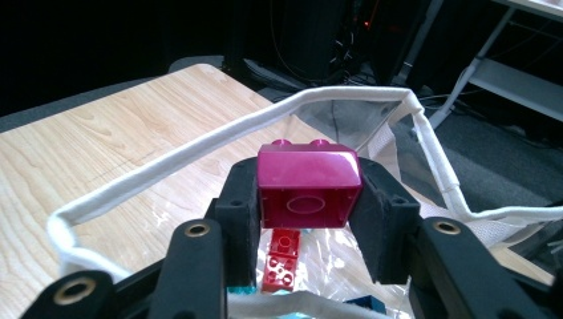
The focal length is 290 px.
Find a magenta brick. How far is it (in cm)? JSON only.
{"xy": [308, 184], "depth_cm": 8.8}
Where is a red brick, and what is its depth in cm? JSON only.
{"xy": [283, 259], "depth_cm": 29.7}
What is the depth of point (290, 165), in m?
0.092
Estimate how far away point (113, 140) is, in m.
0.408
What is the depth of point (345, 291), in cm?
30.2
